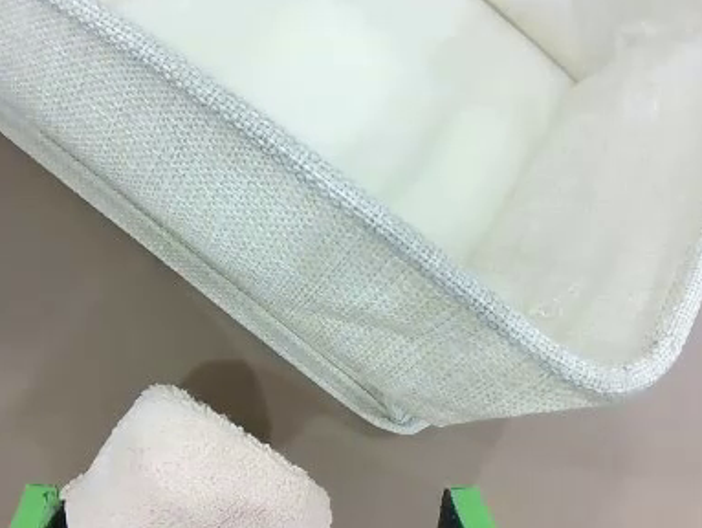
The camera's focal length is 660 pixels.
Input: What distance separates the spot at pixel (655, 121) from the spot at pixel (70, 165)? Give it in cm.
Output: 21 centimeters
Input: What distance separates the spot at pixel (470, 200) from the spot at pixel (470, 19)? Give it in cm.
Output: 9 centimeters
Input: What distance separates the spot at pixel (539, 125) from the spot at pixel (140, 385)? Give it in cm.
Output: 21 centimeters
